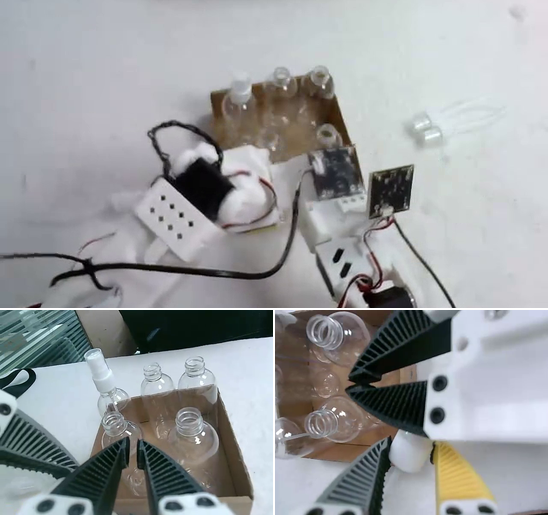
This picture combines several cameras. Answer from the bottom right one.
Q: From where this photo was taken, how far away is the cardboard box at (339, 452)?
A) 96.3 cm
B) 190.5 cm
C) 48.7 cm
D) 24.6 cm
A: D) 24.6 cm
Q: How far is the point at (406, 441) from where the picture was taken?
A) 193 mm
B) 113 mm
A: B) 113 mm
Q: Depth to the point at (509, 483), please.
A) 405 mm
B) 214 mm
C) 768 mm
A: B) 214 mm
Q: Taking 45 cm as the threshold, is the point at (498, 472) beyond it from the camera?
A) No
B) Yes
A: A) No
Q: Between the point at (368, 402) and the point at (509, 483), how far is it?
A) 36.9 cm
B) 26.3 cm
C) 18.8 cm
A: C) 18.8 cm
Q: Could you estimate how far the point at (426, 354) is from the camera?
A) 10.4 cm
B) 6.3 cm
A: A) 10.4 cm
